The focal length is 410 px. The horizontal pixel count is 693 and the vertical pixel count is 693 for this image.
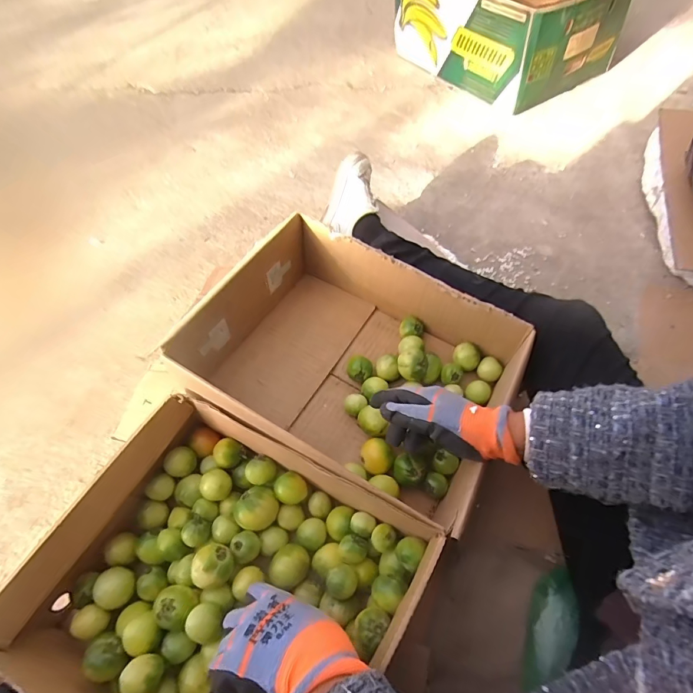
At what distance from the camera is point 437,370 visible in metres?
0.542

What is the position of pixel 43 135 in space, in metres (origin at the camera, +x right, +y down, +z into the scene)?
(-0.841, -0.583, 1.255)

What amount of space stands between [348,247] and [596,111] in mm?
1071

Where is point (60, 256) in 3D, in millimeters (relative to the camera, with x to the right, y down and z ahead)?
(-616, -190, 954)

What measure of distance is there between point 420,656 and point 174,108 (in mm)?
1488

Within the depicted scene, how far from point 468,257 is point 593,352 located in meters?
0.407

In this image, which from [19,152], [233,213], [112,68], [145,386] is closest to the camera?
[145,386]

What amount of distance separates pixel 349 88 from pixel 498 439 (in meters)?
1.263

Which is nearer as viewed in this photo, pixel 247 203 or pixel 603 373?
pixel 603 373

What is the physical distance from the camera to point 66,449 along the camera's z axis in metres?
0.691

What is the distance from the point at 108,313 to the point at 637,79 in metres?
1.517

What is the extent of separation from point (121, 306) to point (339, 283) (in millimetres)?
483

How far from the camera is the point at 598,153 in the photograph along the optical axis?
954 mm

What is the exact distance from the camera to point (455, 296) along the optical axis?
1.712 ft

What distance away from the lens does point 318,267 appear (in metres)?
0.651

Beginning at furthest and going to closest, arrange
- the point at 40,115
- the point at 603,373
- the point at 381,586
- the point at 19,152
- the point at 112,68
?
the point at 112,68, the point at 40,115, the point at 19,152, the point at 603,373, the point at 381,586

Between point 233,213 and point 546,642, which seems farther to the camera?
point 233,213

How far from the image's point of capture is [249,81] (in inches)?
53.89

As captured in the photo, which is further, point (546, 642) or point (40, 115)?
point (40, 115)

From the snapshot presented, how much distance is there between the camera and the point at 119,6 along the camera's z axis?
1.787m

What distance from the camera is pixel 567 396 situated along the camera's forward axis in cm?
35.5

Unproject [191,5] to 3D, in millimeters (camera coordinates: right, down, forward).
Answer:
(-577, -1277, 1695)

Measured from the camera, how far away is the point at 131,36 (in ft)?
5.397
